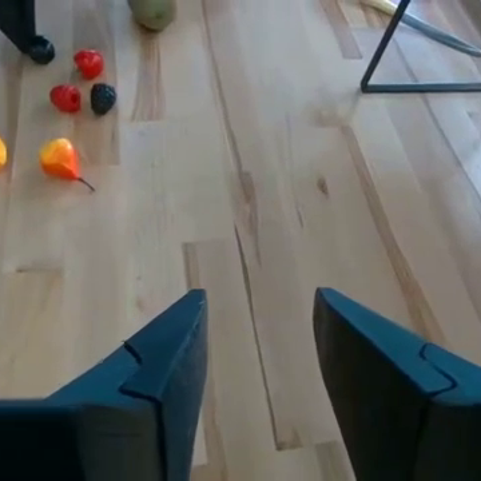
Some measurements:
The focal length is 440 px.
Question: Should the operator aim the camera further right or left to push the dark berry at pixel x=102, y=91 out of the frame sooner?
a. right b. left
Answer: a

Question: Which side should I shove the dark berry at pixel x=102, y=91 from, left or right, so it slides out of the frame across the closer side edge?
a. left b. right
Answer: b

